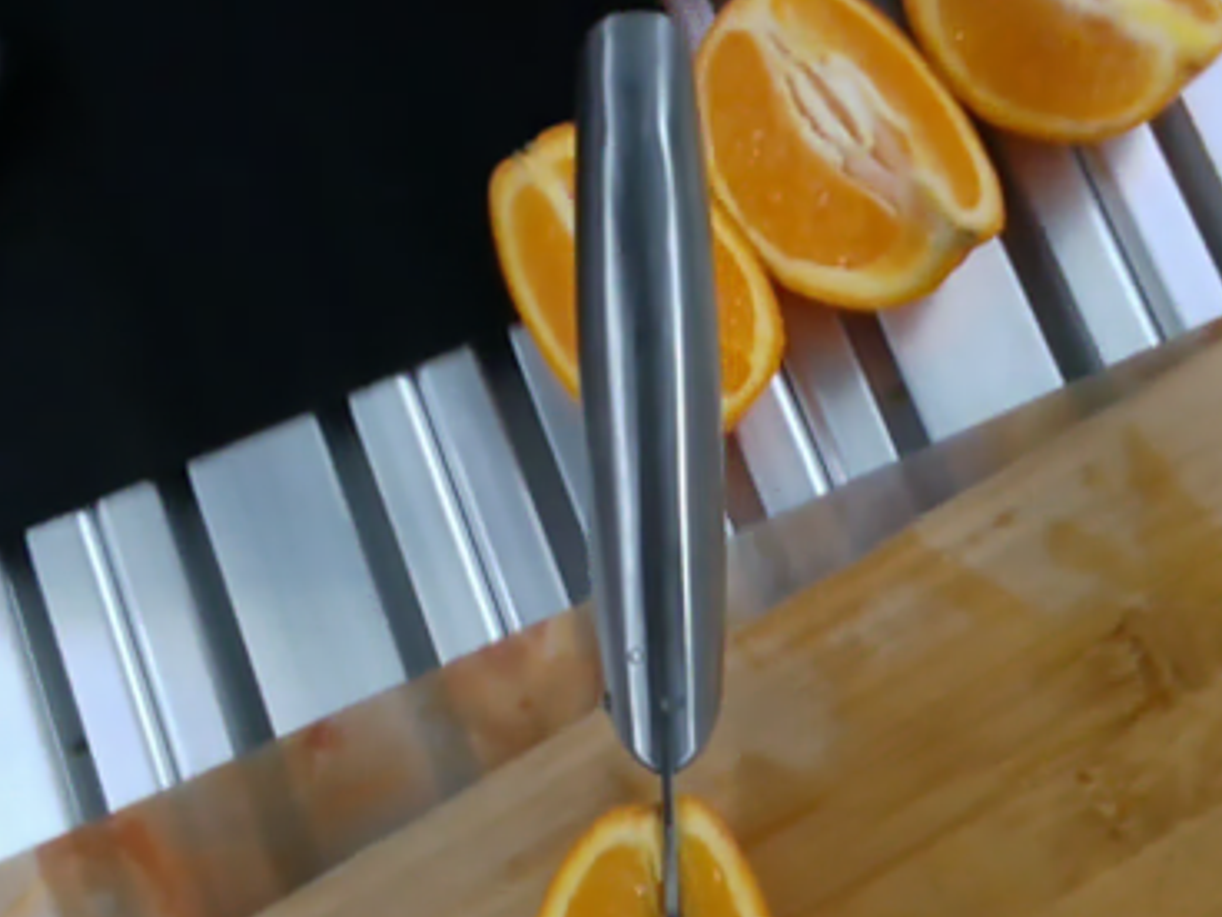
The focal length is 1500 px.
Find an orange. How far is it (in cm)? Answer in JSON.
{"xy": [855, 184], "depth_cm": 31.2}
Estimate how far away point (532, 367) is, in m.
0.343
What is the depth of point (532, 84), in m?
0.351
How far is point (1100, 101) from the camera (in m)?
0.314
